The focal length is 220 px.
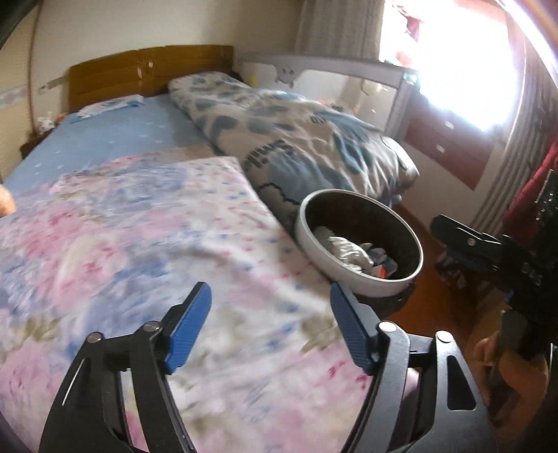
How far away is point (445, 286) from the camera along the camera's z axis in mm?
1058

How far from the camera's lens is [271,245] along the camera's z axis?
10.40 inches

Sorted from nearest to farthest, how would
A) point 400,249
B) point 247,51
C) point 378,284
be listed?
1. point 378,284
2. point 400,249
3. point 247,51

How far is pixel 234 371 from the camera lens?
14.7 centimetres

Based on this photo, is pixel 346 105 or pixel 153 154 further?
pixel 346 105

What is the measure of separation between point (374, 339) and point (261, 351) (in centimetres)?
12.6

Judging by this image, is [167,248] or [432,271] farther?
[432,271]

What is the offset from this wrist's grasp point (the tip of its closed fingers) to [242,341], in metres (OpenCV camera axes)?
(-0.022, 0.063, 0.038)

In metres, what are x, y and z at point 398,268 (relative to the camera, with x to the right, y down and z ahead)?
(0.214, 0.065, 0.303)

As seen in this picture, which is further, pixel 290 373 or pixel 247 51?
pixel 247 51

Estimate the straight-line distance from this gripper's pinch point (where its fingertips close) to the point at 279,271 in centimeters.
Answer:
10.5

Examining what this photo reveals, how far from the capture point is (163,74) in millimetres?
1528

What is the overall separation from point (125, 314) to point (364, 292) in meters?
0.259

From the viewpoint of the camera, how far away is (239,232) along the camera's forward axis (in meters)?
0.274

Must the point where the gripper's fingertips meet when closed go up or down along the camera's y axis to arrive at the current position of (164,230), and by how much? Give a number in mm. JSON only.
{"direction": "up", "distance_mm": 33}

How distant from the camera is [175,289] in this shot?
0.653 feet

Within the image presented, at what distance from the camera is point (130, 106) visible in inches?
50.31

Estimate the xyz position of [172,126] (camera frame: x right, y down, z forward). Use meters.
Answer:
(-0.464, -0.497, 0.883)

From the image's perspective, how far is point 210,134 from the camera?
0.690 meters

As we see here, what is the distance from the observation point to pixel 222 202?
319mm

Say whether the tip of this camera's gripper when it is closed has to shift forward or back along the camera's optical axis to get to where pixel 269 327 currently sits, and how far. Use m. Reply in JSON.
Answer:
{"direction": "forward", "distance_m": 0.051}

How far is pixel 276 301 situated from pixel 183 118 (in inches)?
45.16

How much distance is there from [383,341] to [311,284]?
161mm

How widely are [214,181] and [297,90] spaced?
118.1 centimetres

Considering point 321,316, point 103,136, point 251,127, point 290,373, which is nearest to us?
point 290,373

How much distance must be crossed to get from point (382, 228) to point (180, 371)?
377 millimetres

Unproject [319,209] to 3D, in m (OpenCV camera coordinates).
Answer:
(0.087, -0.032, 0.356)
